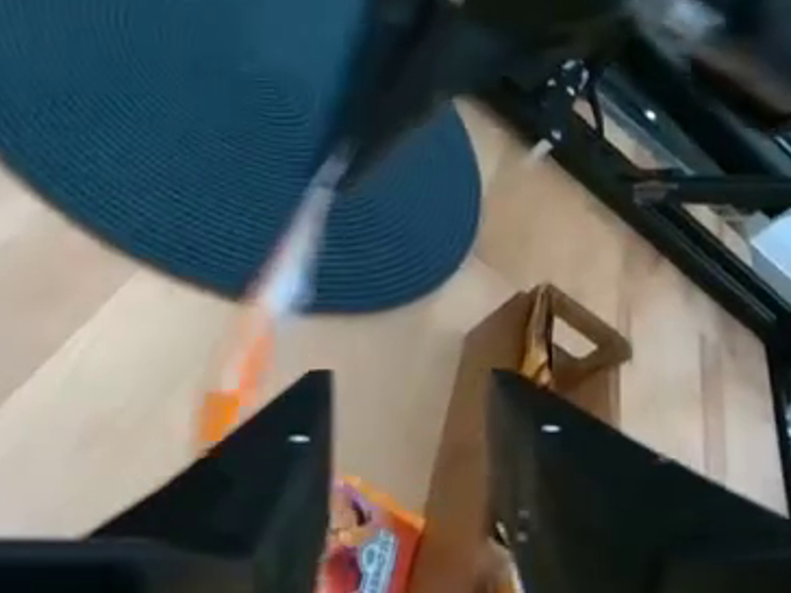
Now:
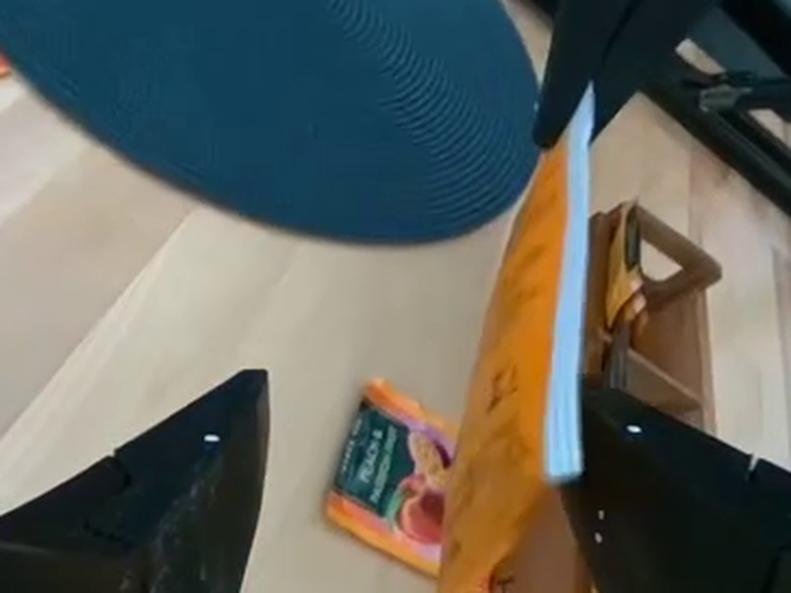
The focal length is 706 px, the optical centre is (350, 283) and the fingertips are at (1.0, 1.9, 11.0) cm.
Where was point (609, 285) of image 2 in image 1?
[524, 358]
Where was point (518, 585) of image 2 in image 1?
out of view
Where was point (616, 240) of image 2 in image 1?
[532, 316]
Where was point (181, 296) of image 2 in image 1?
[116, 352]
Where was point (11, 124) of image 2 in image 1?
out of view
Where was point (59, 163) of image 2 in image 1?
[15, 224]
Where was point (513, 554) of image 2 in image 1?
out of view
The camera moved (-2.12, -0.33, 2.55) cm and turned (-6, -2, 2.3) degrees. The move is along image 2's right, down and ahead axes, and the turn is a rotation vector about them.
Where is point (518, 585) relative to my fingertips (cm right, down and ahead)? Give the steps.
Same point in image 1: out of view, so can't triangulate
Estimated depth ≈ 26.2 cm
Right of the camera = (x - centre x) * depth / focal length = (518 - 350) * 26.2 / 706 = 6.2 cm
Down from the camera = (y - centre y) * depth / focal length = (585 - 283) * 26.2 / 706 = 11.2 cm
From the fingertips = (right, down, depth) - fingertips = (6.2, 11.2, 26.2) - (1.0, 1.9, 11.0) = (5.2, 9.3, 15.2) cm
Between the fingers? no
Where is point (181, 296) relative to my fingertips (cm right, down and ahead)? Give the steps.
Same point in image 1: (116, 352)
Lens distortion: small
Corrected for the turn = (116, 352) rotated by (6, 2, -2.3) degrees = (146, 286)
Shift in x = 146 - 181 = -35 px
Pixels from centre = 146 - 350 = -204 px
Depth = (focal length * move right - pixels from centre * move ahead) / shift = (706 * (-2.12) - (-204) * 2.55) / (-35) = (-1496.72 - (-520.2)) / (-35) = -976.52 / (-35) = 27.9 cm
Right of the camera = (x - centre x) * depth / focal length = (181 - 350) * 27.9 / 706 = -6.7 cm
Down from the camera = (y - centre y) * depth / focal length = (296 - 283) * 27.9 / 706 = 0.5 cm
From the fingertips = (right, down, depth) - fingertips = (-6.7, 0.5, 27.9) - (1.0, 1.9, 11.0) = (-7.7, -1.4, 16.9) cm
Between the fingers? no
